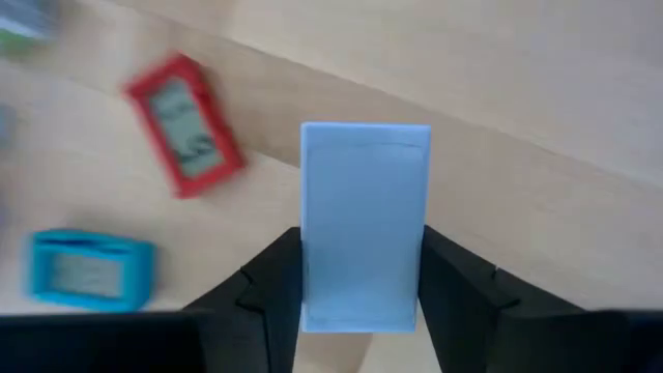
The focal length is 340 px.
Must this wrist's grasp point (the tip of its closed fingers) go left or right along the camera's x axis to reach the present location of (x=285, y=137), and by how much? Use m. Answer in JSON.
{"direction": "left", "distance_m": 0.033}

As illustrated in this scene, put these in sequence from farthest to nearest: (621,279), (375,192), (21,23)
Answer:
(21,23) → (621,279) → (375,192)

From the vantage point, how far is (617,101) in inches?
5.58

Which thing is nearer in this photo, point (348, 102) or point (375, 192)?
point (375, 192)

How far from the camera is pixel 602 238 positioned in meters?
0.146

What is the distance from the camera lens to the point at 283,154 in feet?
0.554

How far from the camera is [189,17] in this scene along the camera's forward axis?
17.3cm

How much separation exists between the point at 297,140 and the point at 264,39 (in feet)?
0.173

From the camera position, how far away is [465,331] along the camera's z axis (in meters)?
0.071

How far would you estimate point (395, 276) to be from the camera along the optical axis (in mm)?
93

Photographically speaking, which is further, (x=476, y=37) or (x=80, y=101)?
(x=80, y=101)

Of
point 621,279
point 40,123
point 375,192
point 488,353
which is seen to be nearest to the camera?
point 488,353

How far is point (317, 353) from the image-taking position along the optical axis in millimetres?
172

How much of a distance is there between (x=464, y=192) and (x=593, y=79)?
0.233 feet

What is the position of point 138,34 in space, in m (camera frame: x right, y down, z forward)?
(-0.102, -0.080, 0.178)

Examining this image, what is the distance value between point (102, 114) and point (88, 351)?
18.9 centimetres

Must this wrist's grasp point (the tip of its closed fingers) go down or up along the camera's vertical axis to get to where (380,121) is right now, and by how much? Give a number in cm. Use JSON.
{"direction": "up", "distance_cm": 4.8}

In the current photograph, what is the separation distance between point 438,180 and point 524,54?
6.6cm

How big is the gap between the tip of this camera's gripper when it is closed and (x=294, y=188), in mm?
68

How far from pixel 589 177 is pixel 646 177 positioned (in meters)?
0.021

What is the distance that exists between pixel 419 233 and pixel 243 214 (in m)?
0.107

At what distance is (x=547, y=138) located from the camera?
147mm

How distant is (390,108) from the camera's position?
6.24 inches

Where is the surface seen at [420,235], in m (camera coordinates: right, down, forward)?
(0.025, 0.014, 0.092)

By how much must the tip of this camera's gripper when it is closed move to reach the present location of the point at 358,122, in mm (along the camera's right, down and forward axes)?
(3, -48, 52)

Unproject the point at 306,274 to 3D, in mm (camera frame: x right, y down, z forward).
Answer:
(-7, 25, 95)

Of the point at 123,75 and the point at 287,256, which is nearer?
the point at 287,256
